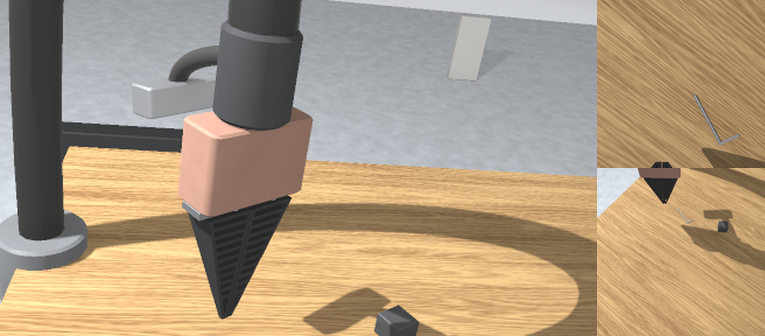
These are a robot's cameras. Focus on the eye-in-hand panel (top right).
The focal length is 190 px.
* **L/R of the hex key near column 711, row 126 w.r.t. gripper:** right
* **vertical error from the gripper axis to the hex key near column 711, row 126, wrist view (cm; count down as positive):** -0.2
* **the hex key near column 711, row 126 depth along approach from the gripper tips (cm):** 7.4
